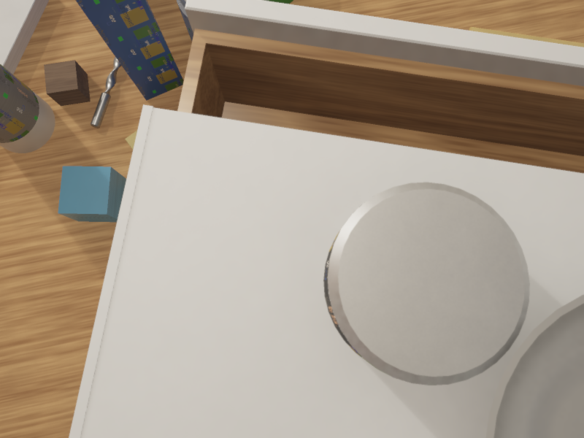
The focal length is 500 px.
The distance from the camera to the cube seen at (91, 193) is 0.550 meters.
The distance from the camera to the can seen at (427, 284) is 0.205 meters.
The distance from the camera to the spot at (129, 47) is 0.512 meters.
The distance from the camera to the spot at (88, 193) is 0.550 meters.
